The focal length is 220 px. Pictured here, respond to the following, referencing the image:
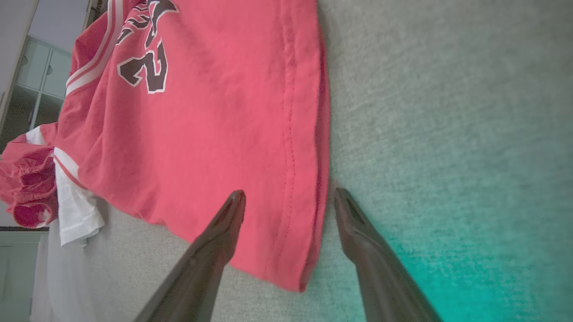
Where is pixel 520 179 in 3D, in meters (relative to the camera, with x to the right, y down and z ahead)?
(0.072, 0.000, 0.065)

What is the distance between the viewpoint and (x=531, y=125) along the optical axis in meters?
0.064

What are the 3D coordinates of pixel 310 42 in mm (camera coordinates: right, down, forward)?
(11, -63, 101)

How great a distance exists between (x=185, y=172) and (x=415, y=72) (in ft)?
0.517

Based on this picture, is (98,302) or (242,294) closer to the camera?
(242,294)

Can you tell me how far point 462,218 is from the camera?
0.073 metres

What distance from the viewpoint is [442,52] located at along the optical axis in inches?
3.06

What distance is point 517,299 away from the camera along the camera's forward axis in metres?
0.064

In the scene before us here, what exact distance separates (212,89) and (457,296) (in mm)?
167

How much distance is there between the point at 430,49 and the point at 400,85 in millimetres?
16

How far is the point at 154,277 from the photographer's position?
7.10 inches

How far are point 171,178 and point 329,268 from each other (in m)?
0.145

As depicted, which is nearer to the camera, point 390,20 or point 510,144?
point 510,144

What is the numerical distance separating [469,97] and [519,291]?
0.210 feet

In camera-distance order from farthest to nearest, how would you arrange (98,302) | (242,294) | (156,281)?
(98,302)
(156,281)
(242,294)

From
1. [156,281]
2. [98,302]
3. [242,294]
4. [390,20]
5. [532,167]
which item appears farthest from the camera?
[98,302]

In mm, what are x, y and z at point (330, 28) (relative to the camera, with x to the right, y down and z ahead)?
(21, -73, 106)

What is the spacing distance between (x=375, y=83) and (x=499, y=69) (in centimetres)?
4.0

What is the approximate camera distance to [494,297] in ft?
0.221

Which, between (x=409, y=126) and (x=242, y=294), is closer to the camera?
(x=409, y=126)

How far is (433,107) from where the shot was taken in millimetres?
79

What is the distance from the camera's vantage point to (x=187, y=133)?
0.547 ft

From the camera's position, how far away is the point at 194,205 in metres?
0.163
